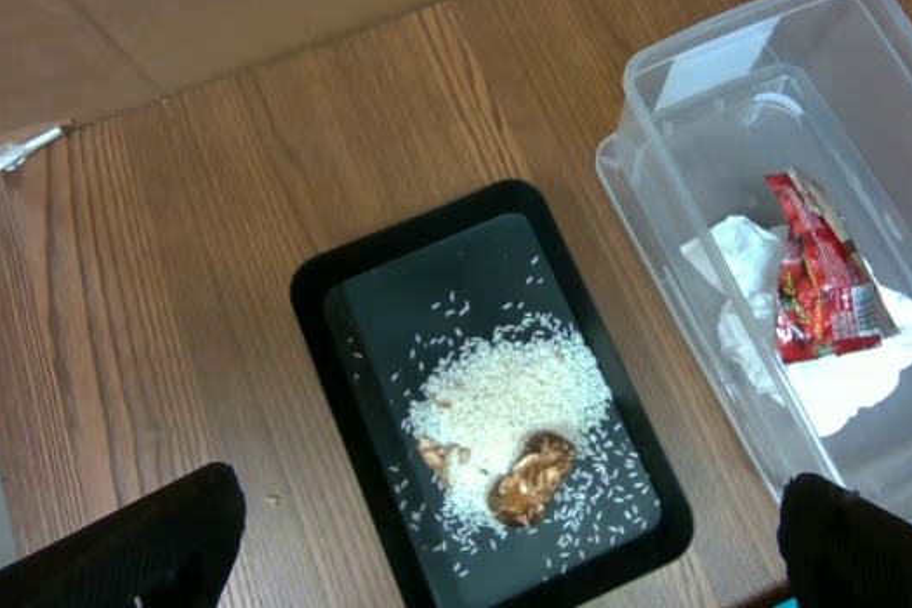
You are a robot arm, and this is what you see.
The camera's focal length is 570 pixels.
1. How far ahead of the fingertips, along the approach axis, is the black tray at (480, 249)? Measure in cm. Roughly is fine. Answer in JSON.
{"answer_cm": 33}
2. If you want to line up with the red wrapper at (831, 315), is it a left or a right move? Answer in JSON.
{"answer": "right"}
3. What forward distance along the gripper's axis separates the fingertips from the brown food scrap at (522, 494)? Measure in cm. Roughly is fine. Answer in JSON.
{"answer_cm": 21}
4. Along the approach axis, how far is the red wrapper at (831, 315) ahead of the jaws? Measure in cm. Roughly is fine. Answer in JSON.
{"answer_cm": 25}
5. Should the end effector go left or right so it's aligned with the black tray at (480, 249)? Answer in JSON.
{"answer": "left"}
